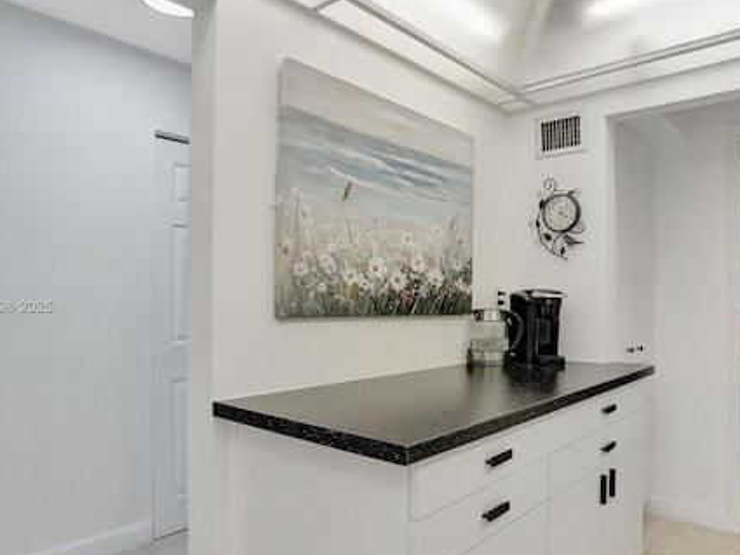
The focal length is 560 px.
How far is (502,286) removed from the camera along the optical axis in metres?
2.84

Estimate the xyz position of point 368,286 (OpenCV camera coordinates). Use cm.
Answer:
(0, 4, 207)

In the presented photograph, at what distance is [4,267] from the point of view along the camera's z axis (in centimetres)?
236

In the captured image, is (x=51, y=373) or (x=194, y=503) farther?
(x=51, y=373)

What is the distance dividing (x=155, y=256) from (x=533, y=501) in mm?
2162

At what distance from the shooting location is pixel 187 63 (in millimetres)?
3010

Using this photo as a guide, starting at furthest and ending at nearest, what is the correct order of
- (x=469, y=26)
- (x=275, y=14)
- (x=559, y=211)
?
(x=559, y=211) → (x=469, y=26) → (x=275, y=14)

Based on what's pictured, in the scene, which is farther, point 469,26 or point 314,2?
point 469,26

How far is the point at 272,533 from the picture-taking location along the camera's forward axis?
1483mm

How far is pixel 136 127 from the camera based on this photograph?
2800 mm

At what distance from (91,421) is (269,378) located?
1.34 m

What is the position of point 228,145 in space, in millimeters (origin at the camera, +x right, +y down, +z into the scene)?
(-412, -386, 1679)

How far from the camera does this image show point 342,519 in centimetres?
128

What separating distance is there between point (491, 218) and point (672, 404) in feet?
5.15

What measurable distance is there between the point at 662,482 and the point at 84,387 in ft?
10.3

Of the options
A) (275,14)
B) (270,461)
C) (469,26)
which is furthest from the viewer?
(469,26)

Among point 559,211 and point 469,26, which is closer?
point 469,26

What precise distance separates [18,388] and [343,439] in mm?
1835

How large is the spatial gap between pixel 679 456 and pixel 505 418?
89.8 inches

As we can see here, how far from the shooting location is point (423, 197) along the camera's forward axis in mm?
2301

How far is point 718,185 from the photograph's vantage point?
3032 mm

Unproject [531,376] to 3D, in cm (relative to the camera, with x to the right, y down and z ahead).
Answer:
(64, 39, 217)

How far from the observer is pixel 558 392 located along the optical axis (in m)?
1.77
